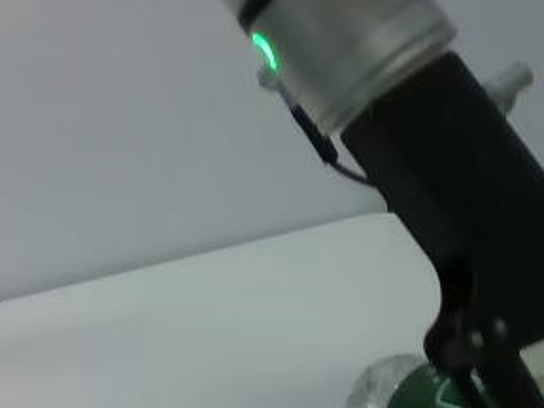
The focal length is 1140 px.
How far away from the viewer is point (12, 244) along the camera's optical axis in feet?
2.926

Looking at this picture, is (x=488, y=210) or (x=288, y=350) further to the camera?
(x=288, y=350)

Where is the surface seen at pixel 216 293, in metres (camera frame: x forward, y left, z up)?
(0.843, 0.041, -0.066)

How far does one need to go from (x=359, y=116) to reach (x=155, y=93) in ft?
1.846

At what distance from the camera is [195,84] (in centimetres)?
92.6

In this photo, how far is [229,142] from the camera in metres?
0.948

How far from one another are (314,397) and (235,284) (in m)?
0.236

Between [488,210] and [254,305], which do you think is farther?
[254,305]

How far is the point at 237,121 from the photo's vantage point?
947 millimetres

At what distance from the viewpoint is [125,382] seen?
693 mm

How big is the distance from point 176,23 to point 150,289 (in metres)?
0.211

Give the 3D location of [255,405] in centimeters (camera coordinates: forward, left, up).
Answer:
(63.5, 0.9, -11.2)

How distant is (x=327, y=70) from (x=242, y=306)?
45.6cm

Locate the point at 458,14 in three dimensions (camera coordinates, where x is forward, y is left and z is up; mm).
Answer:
(856, -139, 142)

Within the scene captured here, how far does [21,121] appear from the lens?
0.876m

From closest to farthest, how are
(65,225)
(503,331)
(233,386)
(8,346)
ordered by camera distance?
(503,331) < (233,386) < (8,346) < (65,225)

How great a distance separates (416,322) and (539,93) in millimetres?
185

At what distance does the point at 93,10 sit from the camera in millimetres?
881

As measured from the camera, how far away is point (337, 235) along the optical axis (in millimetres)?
960

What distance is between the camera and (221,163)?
0.949m

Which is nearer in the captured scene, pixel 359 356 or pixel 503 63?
pixel 359 356

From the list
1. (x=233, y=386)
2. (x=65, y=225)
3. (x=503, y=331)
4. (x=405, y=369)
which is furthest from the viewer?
(x=65, y=225)

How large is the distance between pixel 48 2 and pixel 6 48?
0.046m
